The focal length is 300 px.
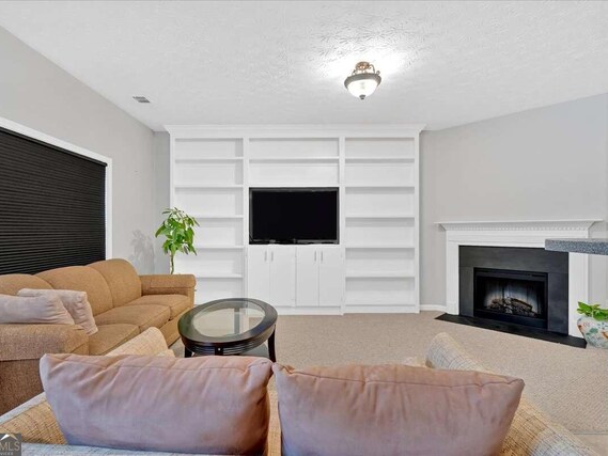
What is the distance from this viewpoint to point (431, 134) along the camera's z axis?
438 centimetres

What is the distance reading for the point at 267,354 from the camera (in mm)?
2583

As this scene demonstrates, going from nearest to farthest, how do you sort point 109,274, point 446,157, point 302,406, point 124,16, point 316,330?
point 302,406 → point 124,16 → point 109,274 → point 316,330 → point 446,157

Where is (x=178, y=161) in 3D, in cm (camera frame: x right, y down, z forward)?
(-184, -97, 434)

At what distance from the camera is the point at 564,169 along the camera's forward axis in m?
3.60

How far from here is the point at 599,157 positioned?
11.2 ft

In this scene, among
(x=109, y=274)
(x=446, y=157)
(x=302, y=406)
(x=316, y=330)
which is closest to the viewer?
(x=302, y=406)

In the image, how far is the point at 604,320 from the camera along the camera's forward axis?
9.91 ft

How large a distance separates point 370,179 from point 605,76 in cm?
251

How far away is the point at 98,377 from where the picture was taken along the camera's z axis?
2.37 feet

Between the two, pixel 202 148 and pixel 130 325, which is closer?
pixel 130 325

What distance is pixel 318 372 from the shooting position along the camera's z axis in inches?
29.0

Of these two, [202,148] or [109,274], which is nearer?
[109,274]

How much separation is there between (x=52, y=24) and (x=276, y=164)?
2775 millimetres

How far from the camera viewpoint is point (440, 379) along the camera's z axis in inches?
28.4

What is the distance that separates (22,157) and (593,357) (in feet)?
17.3

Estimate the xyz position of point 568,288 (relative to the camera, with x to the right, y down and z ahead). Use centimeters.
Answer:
(299, 69, 348)

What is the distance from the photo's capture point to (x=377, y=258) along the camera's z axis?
4419 mm

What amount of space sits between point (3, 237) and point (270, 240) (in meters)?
2.75

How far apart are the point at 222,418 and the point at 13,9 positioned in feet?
9.45

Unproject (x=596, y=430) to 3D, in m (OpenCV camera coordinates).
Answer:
(1.77, 1.23, 1.87)

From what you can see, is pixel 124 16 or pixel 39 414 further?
pixel 124 16

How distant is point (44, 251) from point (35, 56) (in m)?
1.64
